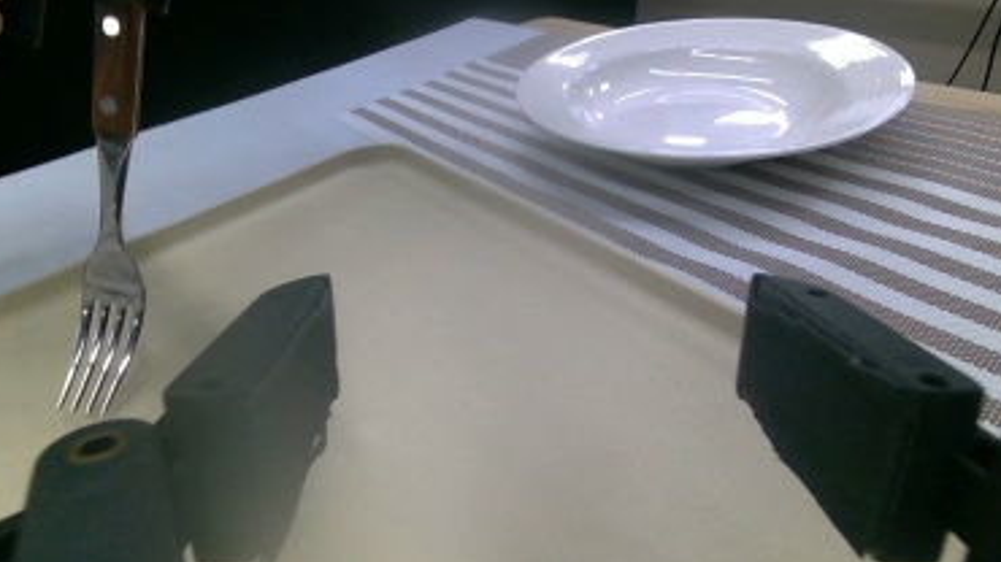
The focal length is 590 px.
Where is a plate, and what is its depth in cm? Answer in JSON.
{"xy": [718, 87], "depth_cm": 37.9}
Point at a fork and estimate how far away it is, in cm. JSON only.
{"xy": [109, 303], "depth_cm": 23.3}
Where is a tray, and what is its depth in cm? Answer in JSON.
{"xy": [482, 303], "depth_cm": 24.8}
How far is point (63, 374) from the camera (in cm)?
24.5
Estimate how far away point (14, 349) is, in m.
0.261
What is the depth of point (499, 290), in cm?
25.4
